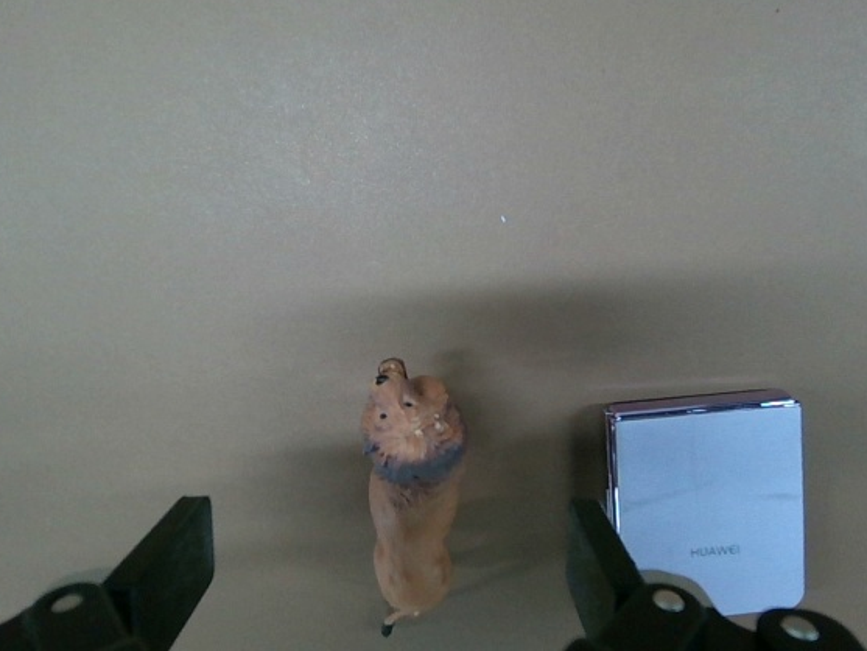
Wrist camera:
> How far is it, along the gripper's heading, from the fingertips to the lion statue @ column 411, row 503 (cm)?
About 2.7cm along the axis.
